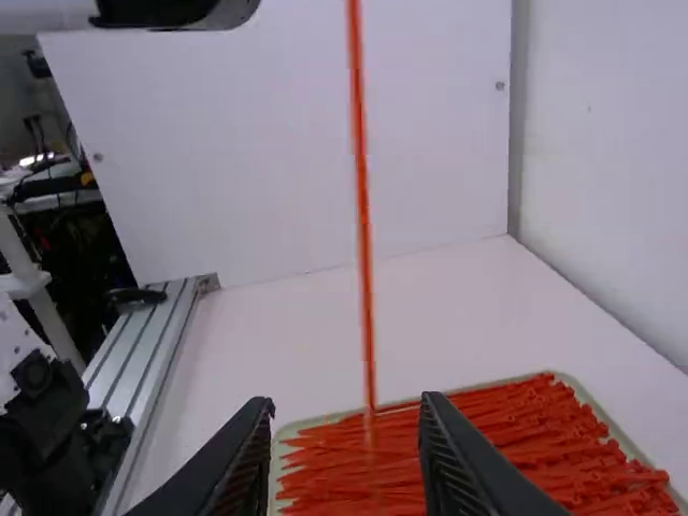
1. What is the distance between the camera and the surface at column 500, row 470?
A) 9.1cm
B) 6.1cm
B) 6.1cm
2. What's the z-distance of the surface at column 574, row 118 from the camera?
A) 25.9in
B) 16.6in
A) 25.9in
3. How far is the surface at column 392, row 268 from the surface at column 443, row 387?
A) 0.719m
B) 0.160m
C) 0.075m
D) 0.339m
D) 0.339m
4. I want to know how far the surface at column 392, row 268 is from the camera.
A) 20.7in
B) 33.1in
B) 33.1in
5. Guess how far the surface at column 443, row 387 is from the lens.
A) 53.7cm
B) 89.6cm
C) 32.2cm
A) 53.7cm
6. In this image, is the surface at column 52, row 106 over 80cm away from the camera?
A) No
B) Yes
B) Yes
